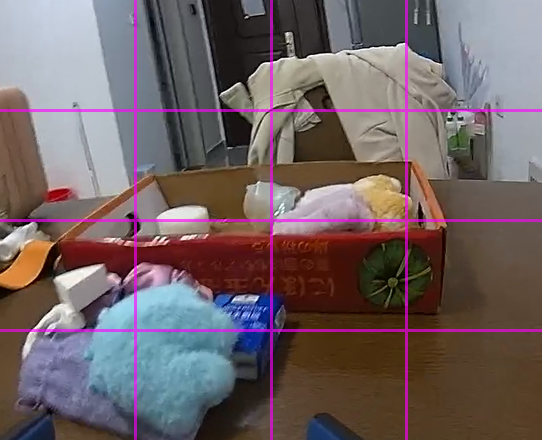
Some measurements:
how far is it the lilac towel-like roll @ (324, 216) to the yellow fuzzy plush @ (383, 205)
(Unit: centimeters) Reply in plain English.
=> approx 6.5 cm
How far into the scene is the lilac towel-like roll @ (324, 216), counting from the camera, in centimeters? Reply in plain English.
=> 45.9 cm from the camera.
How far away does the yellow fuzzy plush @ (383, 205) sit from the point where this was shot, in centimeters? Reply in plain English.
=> Close to 47.5 cm.
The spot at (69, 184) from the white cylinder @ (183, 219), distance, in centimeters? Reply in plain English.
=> 274.9 cm or so.
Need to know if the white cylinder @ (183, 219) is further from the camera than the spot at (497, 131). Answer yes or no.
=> no
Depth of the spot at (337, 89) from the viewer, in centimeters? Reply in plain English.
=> About 120.2 cm.
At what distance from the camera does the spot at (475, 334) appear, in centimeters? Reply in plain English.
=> Its depth is about 34.0 cm.
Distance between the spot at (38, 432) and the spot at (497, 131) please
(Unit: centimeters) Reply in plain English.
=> About 203.8 cm apart.
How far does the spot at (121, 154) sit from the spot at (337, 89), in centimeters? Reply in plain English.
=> My estimate is 202.4 cm.
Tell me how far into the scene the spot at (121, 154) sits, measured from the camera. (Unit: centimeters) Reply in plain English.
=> 291.7 cm or so.
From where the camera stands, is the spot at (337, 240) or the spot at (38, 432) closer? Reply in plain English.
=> the spot at (38, 432)
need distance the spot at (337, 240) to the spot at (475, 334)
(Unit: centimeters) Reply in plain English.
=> Approximately 12.6 cm.
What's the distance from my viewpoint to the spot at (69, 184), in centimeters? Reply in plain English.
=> Somewhere near 301.6 cm.
